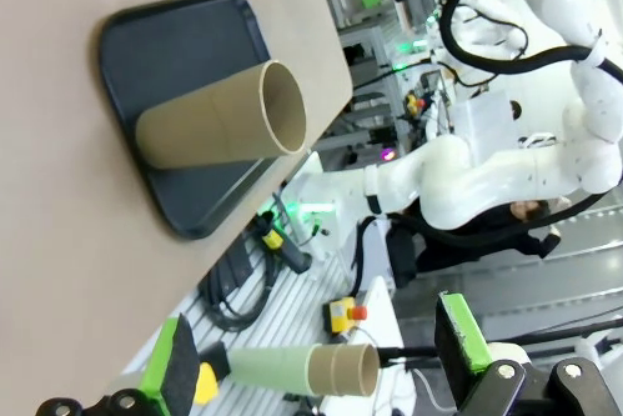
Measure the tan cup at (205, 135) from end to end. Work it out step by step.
Actual span ≈ 16.4 cm
Edges: (145, 158), (303, 99)
Span in pixels = √((303 − 145)² + (158 − 99)²) = 169 px
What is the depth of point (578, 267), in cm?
330.6
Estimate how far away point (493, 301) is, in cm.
336.4
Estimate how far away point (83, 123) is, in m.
0.369
